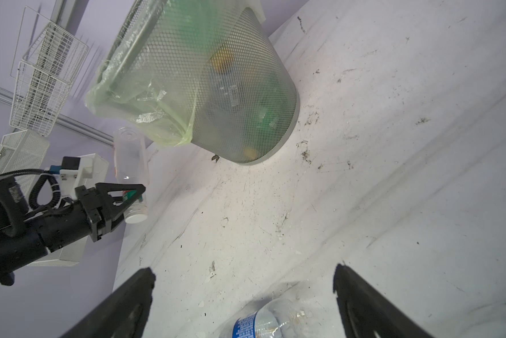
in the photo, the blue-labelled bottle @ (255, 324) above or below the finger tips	below
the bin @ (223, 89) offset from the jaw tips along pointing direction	21.5 cm
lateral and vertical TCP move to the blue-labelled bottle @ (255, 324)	1.6 cm to the right; 19.3 cm down
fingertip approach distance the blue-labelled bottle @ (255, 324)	7.6 cm
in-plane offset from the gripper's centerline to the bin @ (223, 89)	2.8 cm to the left; 6.0 cm up
